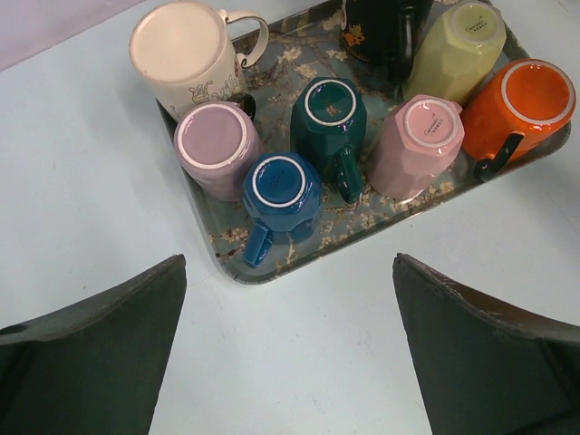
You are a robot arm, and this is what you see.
**Question:** How far does the hand need to go straight ahead to be even with the blue mug at [283, 199], in cm?
**Answer:** 12.8 centimetres.

**Question:** How far does the hand need to go straight ahead to be even with the pink mug at [420, 140], in cm?
**Answer:** 17.3 centimetres.

**Question:** How far does the hand need to go straight ahead to be even with the lilac mug at [218, 145], in cm?
**Answer:** 19.9 centimetres.

**Question:** How far does the hand need to go straight ahead to be even with the cream ceramic mug at [182, 52], in cm?
**Answer:** 26.9 centimetres.

**Question:** sideways move needed to align with the lilac mug at [218, 145], in cm?
**Answer:** 7.1 centimetres left.

**Question:** For the blue mug at [283, 199], what's the left/right correction for the gripper, in cm?
**Answer:** 0.6 centimetres left.

